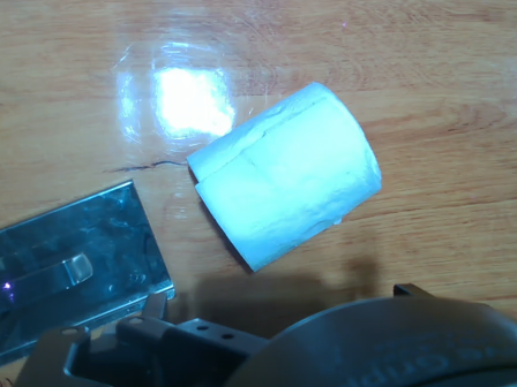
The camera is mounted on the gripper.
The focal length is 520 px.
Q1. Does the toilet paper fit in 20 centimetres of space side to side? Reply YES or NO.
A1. YES

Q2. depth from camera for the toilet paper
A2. 33.2 centimetres

